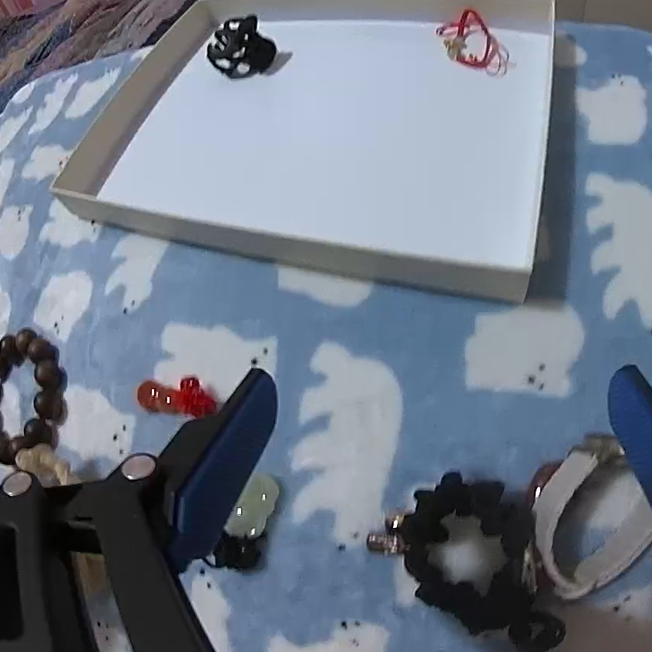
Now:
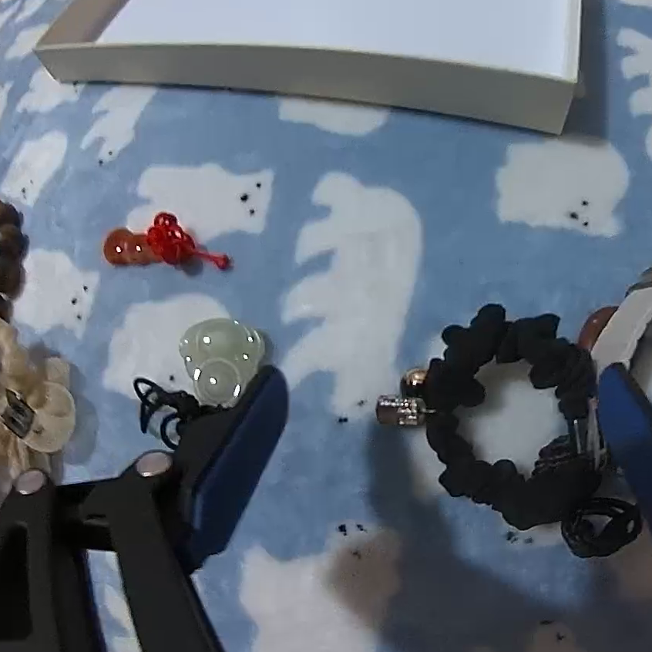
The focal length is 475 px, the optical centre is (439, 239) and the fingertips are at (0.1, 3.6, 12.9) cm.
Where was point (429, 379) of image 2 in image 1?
[405, 524]
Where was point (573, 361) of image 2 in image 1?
[513, 518]
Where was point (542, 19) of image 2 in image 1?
[510, 185]
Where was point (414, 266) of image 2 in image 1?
[395, 429]
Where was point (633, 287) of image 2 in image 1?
[574, 448]
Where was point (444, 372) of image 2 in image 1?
[416, 520]
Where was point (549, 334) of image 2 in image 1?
[494, 499]
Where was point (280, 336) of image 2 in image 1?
[291, 482]
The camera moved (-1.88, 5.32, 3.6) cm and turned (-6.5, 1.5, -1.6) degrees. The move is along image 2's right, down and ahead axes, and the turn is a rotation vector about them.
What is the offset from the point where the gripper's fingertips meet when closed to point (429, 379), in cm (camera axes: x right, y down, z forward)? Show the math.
Same point in image 1: (405, 524)
Lens distortion: too large to triangulate
Estimated depth ≈ 14.8 cm
Right of the camera = (x - centre x) · depth / focal length = (429 - 439) · 14.8 / 475 = -0.3 cm
Down from the camera = (y - centre y) · depth / focal length = (379 - 239) · 14.8 / 475 = 4.4 cm
From the fingertips = (right, down, depth) - fingertips = (-0.3, 4.4, 14.8) - (0.1, 3.6, 12.9) = (-0.4, 0.8, 1.9) cm
Would the fingertips close on that exact spot? no
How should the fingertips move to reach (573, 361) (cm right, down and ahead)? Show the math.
Same point in image 1: (513, 518)
Lens distortion: too large to triangulate
Estimated depth ≈ 13.9 cm
Right of the camera ≈ 4.1 cm
Down from the camera ≈ 3.8 cm
From the fingertips = (right, down, depth) - fingertips = (4.1, 3.8, 13.9) - (0.1, 3.6, 12.9) = (4.0, 0.2, 1.0) cm
Would the fingertips close on that exact spot? maybe
